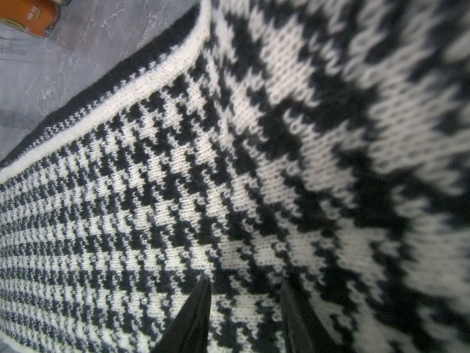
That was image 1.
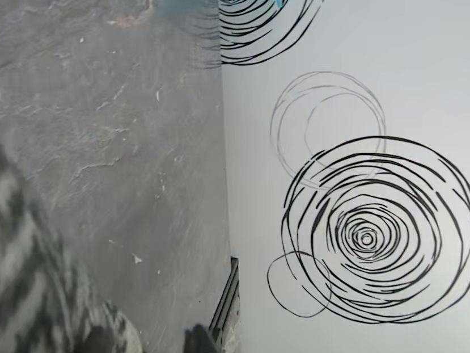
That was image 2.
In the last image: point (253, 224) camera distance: 0.791 m
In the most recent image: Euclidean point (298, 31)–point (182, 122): 0.364 m
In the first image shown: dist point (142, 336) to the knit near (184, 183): 0.110 m
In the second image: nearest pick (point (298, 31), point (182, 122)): point (182, 122)
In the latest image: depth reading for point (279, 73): 0.728 m
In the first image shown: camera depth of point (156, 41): 0.127 m
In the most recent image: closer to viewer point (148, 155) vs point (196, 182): point (148, 155)
